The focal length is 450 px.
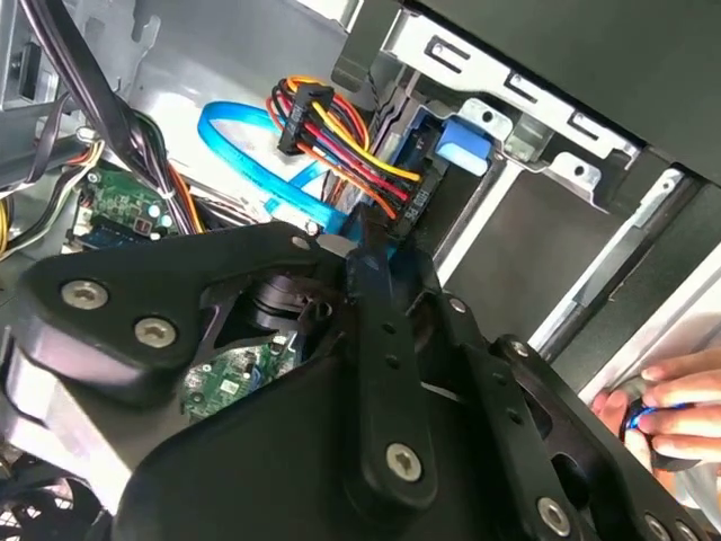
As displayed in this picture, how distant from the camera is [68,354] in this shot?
0.063 m

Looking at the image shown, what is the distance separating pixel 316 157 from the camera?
0.152m

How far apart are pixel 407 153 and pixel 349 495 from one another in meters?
0.117

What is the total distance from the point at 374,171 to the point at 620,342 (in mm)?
104

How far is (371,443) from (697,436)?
379 millimetres

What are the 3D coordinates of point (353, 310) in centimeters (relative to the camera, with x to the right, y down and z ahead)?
(-0.1, 0.9, 9.7)

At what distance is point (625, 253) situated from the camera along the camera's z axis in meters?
0.145

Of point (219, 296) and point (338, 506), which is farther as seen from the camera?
point (219, 296)

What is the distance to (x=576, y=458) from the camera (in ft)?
0.311

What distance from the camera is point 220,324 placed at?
3.72 inches

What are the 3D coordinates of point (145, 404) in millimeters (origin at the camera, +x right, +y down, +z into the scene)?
(-32, 20, 66)

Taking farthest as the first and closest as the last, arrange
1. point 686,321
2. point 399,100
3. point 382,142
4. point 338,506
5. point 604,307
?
1. point 686,321
2. point 399,100
3. point 382,142
4. point 604,307
5. point 338,506

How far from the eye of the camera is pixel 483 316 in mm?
238

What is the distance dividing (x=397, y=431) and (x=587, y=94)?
107 millimetres

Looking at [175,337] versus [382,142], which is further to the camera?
[382,142]

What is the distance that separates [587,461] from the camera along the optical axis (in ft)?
0.303

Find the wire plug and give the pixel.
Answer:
(408, 201)

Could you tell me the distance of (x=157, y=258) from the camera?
0.082 meters
